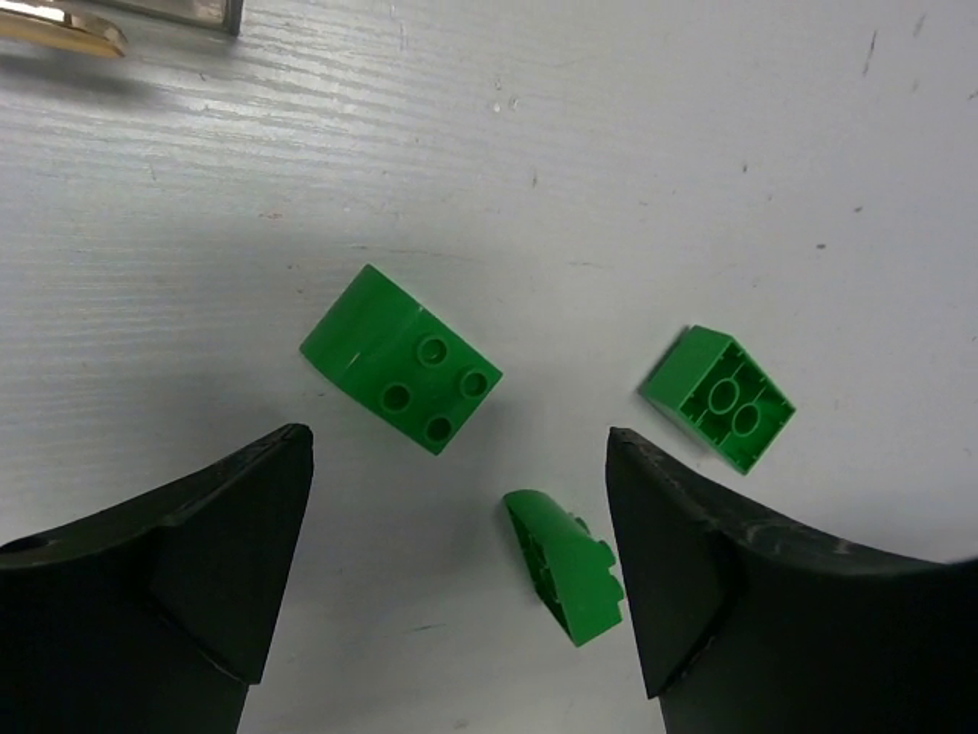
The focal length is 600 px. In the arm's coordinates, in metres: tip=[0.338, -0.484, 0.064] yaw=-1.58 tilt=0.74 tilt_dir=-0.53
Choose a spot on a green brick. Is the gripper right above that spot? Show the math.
Green brick: pixel (402, 360)
Where the gripper would land: (426, 413)
Offset right in the image ≈ -0.006 m
Offset up in the image ≈ 0.016 m
Image right, in the arm's axes = (cos(yaw), sin(yaw)) = (cos(-1.58), sin(-1.58)) = (-0.009, -1.000)
Image up, in the arm's axes = (-sin(yaw), cos(yaw)) = (1.000, -0.009)
Move = offset right * image right + offset up * image up = -0.006 * (-0.009, -1.000) + 0.016 * (1.000, -0.009) = (0.016, 0.006) m
Target = tip + move = (0.338, -0.484) + (0.016, 0.006) = (0.354, -0.478) m
Distance to move = sqrt(0.016^2 + 0.006^2) = 0.017 m
Lined up (within 0.02 m)? 0.017 < 0.02, so yes
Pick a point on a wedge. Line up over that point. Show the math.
Wedge: pixel (563, 563)
Where the gripper would land: (426, 413)
Offset right in the image ≈ 0.040 m
Offset up in the image ≈ -0.052 m
Image right, in the arm's axes = (cos(yaw), sin(yaw)) = (cos(-1.58), sin(-1.58)) = (-0.009, -1.000)
Image up, in the arm's axes = (-sin(yaw), cos(yaw)) = (1.000, -0.009)
Move = offset right * image right + offset up * image up = 0.040 * (-0.009, -1.000) + (-0.052) * (1.000, -0.009) = (-0.052, -0.040) m
Target = tip + move = (0.338, -0.484) + (-0.052, -0.040) = (0.286, -0.524) m
Distance to move = sqrt((-0.052)^2 + (-0.040)^2) = 0.066 m
Lined up already (within 0.02 m)? 0.066 >= 0.02, so no
